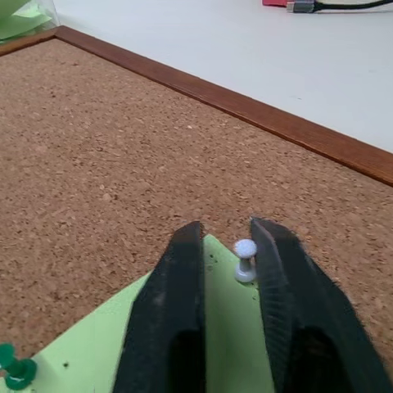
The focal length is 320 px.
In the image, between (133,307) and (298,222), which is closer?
(133,307)

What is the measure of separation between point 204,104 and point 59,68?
0.384ft

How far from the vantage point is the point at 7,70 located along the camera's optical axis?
9.08 inches

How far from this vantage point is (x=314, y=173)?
0.452 ft

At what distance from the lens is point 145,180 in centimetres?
14.1

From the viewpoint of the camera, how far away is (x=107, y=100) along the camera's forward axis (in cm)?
19.1

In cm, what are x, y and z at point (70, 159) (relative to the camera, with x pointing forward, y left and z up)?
(15.3, 6.0, 1.7)

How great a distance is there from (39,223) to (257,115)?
0.115 metres

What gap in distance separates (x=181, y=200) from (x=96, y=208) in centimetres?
3.4

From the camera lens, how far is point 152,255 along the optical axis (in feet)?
0.372

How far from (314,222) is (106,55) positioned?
0.194 m

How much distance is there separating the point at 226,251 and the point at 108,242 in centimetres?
4.3

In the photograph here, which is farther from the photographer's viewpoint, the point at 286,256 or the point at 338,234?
the point at 338,234

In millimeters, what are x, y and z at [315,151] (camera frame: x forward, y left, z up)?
(146, -53, 20)

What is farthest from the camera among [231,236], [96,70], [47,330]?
[96,70]

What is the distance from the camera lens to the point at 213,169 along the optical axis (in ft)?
0.474

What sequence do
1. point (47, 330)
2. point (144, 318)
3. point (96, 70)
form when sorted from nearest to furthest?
point (144, 318)
point (47, 330)
point (96, 70)

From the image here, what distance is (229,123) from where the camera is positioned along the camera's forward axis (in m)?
0.169

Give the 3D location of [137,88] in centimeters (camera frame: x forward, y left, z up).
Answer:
(20.1, 3.7, 6.7)

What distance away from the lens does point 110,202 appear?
0.435ft

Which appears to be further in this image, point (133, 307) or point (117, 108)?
point (117, 108)

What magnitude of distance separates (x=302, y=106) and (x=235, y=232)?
0.114 m

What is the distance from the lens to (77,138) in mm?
166
